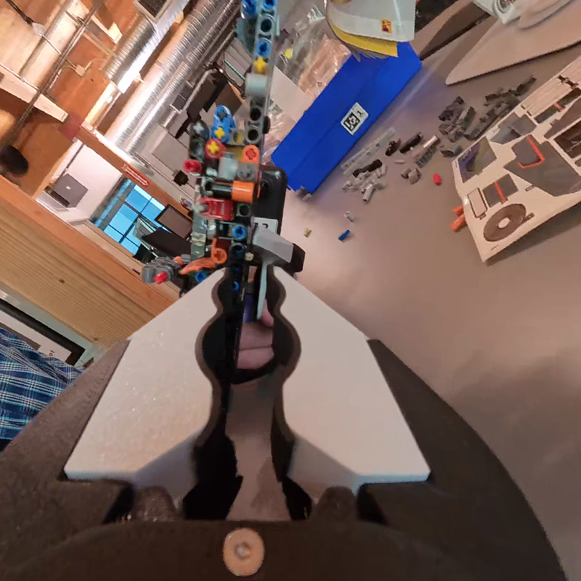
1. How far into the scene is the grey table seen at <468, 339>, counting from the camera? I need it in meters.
0.192
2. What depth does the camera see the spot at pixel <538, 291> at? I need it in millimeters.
180
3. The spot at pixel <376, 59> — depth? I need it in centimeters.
61.3
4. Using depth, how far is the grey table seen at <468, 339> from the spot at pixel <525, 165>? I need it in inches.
4.8
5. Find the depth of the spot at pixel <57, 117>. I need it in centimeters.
445.0
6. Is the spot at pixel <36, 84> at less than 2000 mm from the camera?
no
